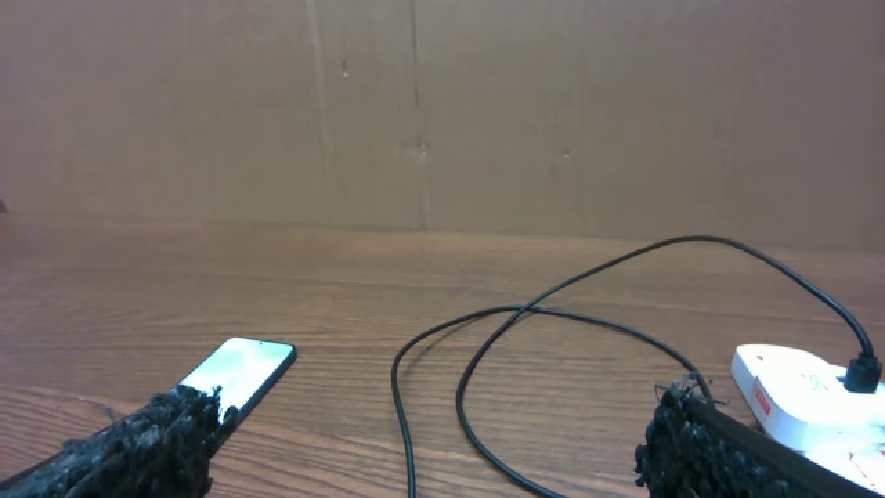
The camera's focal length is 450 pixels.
1. In a straight line, how far is the plug from the fingertips? Report lengths in cm. Tell me briefly.
Around 29.4 cm to the plug.
